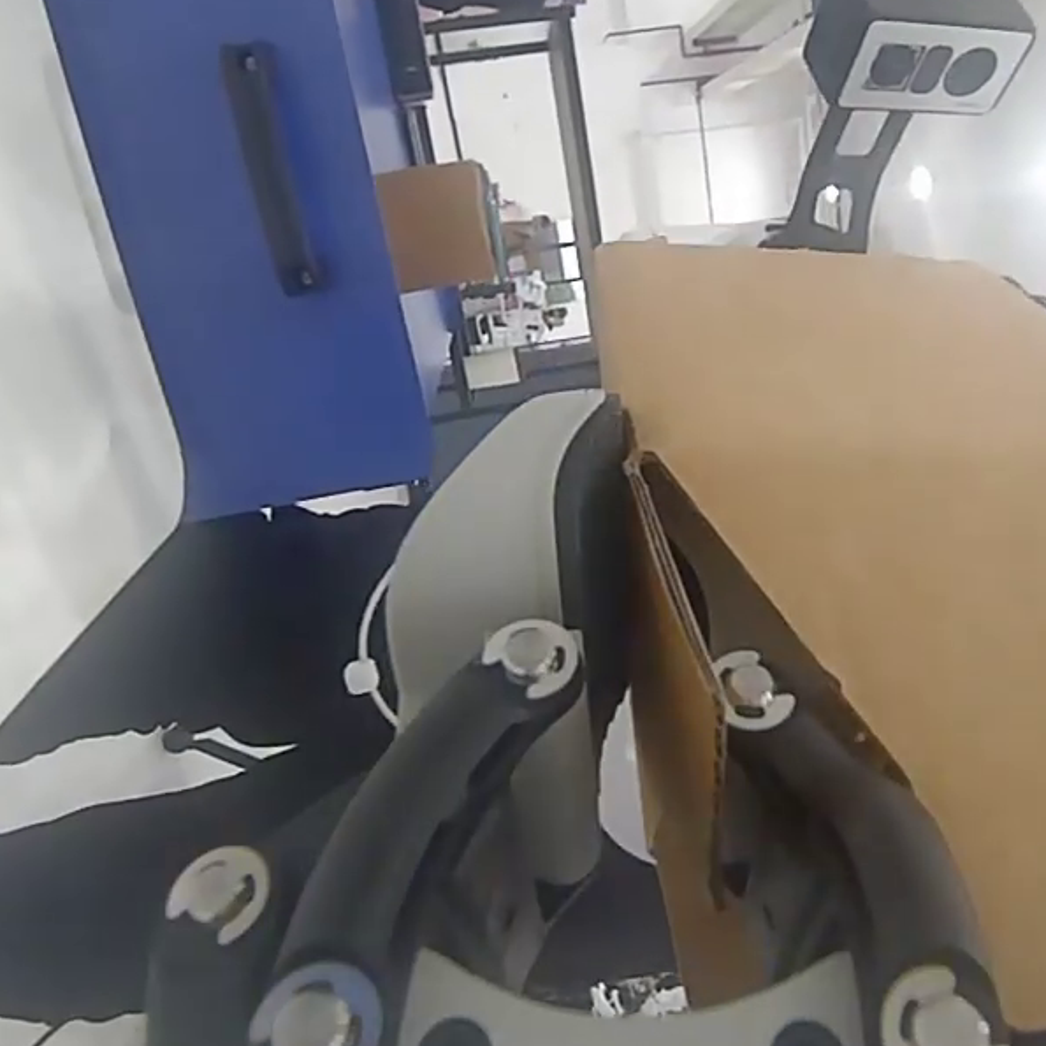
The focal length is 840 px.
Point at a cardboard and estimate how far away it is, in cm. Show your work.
Position in the image: (433, 206)
Opposite edges: (428, 163), (446, 285)
Apparent span = √((446 − 428)² + (285 − 163)²) = 123 px
Actual span ≈ 8.4 cm
Depth = focal length × actual span ÷ apparent span = 840 × 8.4 ÷ 123 = 57.4 cm
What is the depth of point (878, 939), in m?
0.07
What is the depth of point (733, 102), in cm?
729.7
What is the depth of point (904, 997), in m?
0.06
